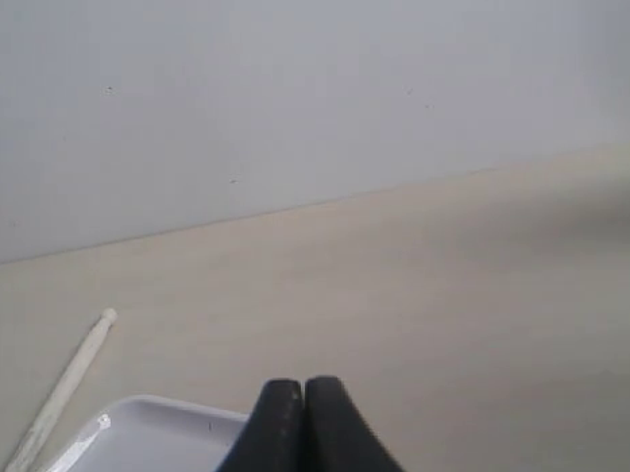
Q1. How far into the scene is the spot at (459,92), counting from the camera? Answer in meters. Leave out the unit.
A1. 0.639

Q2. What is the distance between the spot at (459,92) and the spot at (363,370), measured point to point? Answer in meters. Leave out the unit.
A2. 0.316

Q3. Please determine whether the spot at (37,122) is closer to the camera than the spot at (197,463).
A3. No.

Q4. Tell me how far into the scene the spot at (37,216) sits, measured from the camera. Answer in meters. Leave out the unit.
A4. 0.693

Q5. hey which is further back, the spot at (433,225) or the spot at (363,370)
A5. spot at (433,225)

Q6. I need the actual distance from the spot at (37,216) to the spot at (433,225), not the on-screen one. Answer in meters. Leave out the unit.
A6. 0.409

